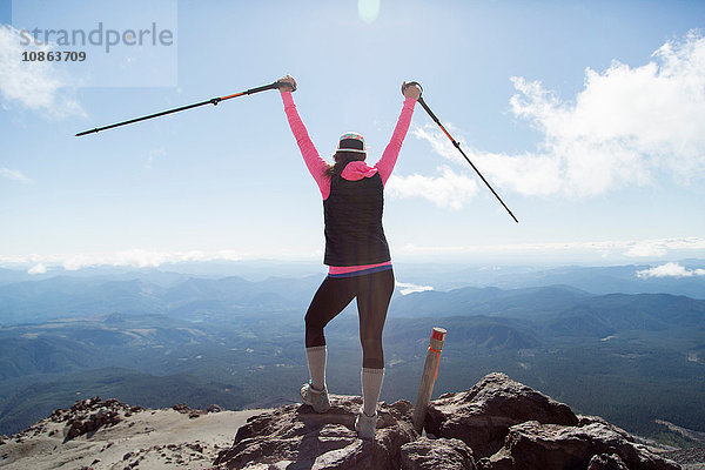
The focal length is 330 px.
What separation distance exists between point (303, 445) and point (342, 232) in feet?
11.3

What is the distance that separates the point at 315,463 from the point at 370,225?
3209 millimetres

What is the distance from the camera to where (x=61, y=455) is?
1202 centimetres

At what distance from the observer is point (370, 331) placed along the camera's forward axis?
4.39 meters

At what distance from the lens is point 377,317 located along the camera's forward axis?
14.6 ft

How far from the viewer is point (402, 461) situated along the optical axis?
15.8 ft

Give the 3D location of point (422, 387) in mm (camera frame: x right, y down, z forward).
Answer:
(1511, 3289, 7086)

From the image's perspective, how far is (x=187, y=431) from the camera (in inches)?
543

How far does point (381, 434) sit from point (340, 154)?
4.42m

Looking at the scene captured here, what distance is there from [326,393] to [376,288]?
300cm

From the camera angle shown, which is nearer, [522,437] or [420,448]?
[420,448]

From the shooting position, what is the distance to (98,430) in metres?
14.4

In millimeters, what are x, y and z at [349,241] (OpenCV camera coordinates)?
(-40, 87, 4438)

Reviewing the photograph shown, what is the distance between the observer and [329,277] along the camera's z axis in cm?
470

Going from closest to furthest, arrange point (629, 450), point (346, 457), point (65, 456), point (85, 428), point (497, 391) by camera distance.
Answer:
point (346, 457)
point (629, 450)
point (497, 391)
point (65, 456)
point (85, 428)

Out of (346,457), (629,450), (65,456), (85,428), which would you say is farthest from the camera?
(85,428)

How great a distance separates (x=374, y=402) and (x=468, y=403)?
3823 millimetres

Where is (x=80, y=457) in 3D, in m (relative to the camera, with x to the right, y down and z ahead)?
(-9.48, 7.76, 11.42)

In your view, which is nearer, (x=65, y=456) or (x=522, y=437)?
(x=522, y=437)

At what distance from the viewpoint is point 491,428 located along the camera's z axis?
696cm

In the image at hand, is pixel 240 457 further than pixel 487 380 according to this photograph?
No

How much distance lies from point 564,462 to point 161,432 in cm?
1470

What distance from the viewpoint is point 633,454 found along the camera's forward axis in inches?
207
